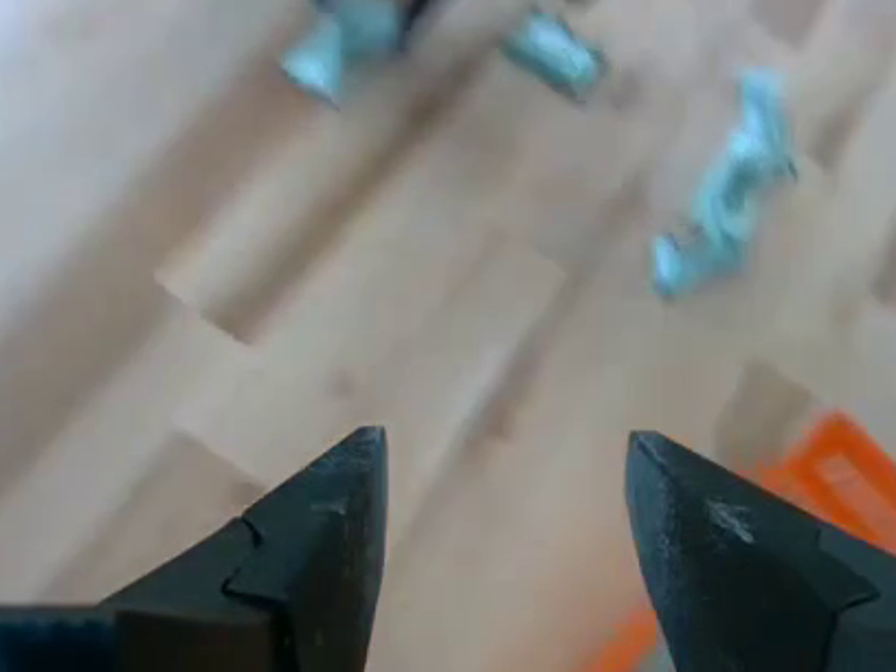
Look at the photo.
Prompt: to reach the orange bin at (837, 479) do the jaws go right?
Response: yep

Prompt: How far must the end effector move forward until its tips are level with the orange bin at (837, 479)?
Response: 13.5cm

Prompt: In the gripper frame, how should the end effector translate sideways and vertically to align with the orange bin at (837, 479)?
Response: 13.4cm right, then 8.2cm down

